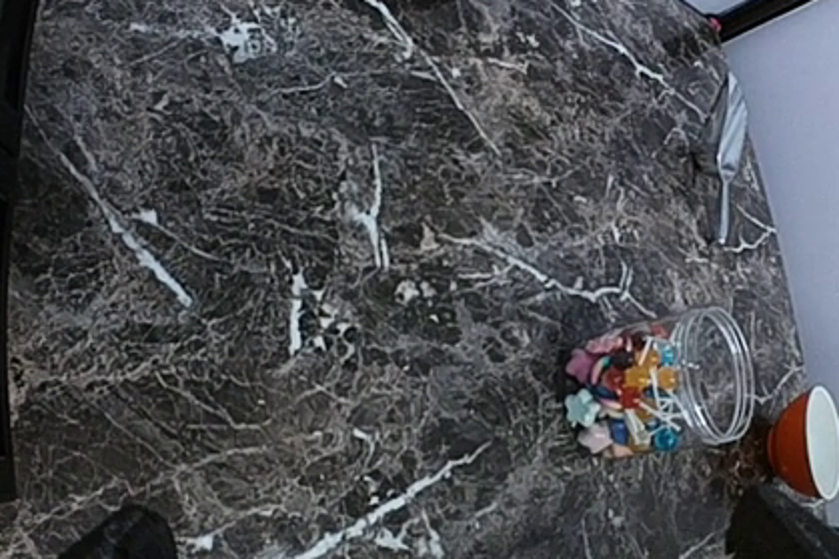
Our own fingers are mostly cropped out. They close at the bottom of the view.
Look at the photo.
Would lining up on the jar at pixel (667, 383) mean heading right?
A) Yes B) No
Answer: A
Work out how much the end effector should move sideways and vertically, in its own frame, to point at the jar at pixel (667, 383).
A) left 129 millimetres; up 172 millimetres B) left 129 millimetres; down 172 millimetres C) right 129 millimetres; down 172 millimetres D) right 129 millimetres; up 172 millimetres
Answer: C
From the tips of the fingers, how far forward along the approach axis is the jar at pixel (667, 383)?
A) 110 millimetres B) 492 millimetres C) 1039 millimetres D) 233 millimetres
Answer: D
